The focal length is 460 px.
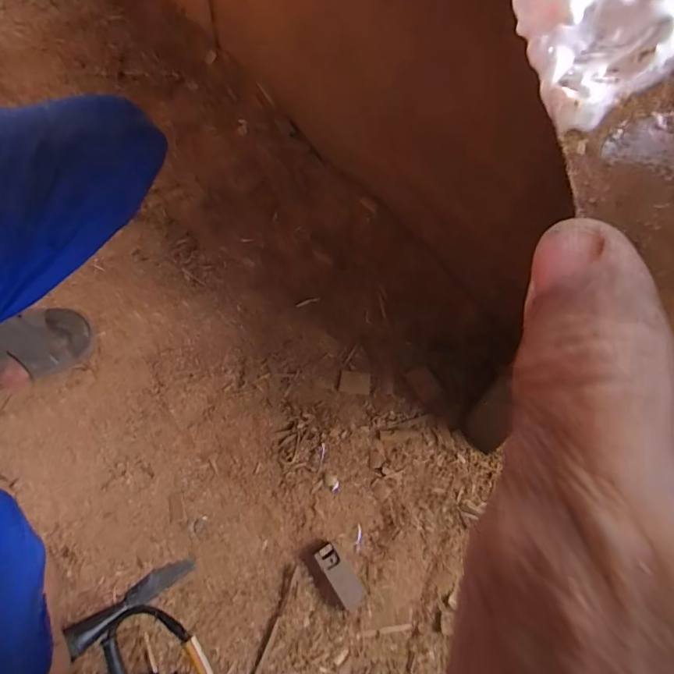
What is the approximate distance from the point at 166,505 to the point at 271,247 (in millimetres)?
477

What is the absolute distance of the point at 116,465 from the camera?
65.0 cm

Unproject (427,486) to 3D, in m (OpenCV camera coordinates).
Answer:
(0.129, 0.214, 0.660)

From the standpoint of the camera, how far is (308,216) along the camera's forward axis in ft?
2.909

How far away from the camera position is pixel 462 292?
0.762 m

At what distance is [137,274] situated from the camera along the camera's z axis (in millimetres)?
814

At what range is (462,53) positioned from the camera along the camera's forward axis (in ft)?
2.003

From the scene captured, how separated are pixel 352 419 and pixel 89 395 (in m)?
0.401

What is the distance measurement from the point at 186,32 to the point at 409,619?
1281mm

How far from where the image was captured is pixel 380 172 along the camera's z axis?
837 millimetres

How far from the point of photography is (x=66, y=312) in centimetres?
73.0

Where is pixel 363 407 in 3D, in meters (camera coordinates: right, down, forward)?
(0.042, 0.110, 0.718)

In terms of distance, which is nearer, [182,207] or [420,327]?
[420,327]

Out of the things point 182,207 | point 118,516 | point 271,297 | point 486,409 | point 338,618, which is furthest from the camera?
point 182,207

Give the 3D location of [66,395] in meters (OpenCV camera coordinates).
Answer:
(-0.403, 0.088, 0.686)

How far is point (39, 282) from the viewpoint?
52.5 cm

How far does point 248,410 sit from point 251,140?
24.29 inches

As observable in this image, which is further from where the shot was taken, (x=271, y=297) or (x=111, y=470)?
(x=271, y=297)

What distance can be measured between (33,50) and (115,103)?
35.04 inches

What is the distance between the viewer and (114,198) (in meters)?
0.521

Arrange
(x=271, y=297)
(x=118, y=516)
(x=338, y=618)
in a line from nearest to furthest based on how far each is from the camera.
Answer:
(x=338, y=618), (x=118, y=516), (x=271, y=297)

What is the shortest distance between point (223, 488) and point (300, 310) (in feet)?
1.044

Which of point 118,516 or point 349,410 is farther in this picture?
point 349,410
